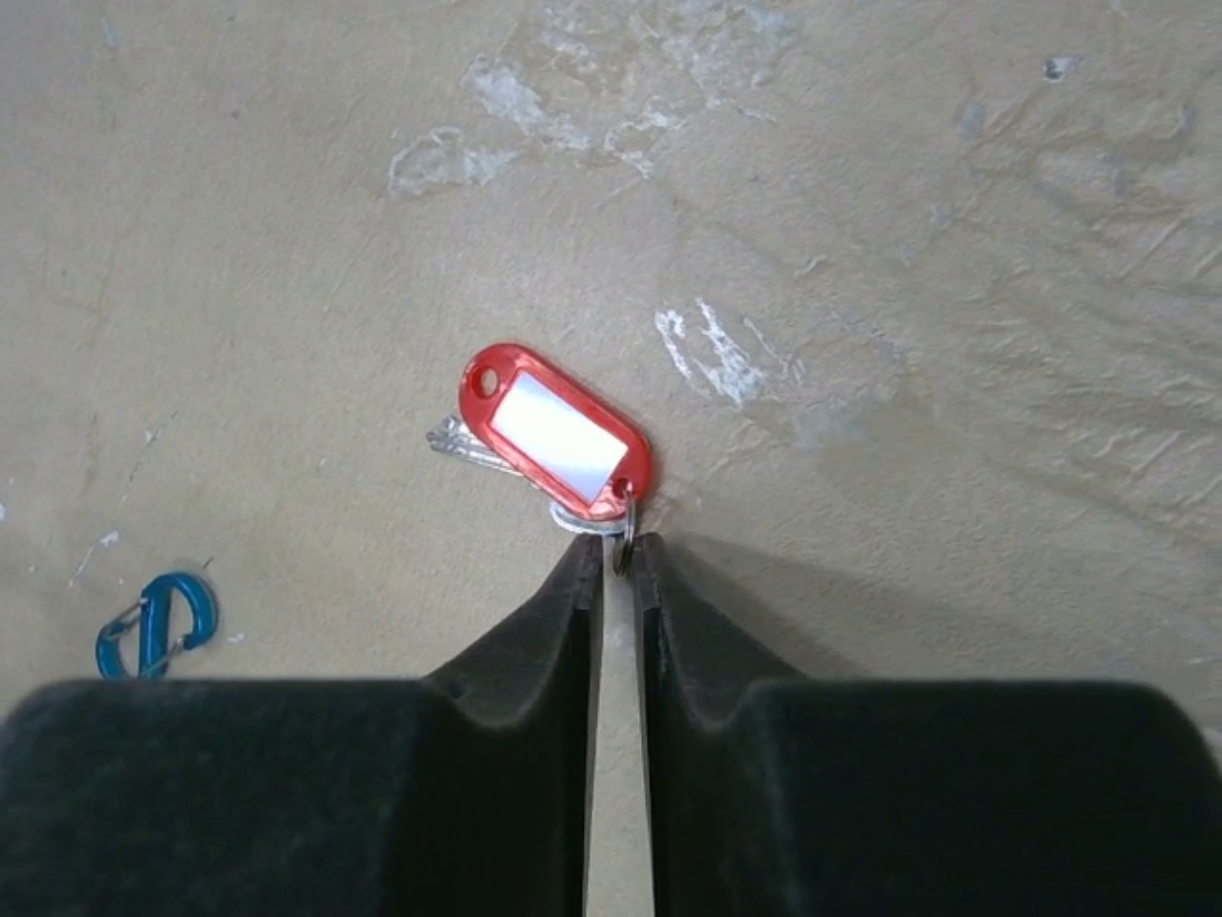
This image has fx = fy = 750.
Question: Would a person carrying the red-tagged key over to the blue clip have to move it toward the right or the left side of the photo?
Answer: Left

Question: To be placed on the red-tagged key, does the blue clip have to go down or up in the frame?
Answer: Up

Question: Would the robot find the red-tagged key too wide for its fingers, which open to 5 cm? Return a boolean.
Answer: False

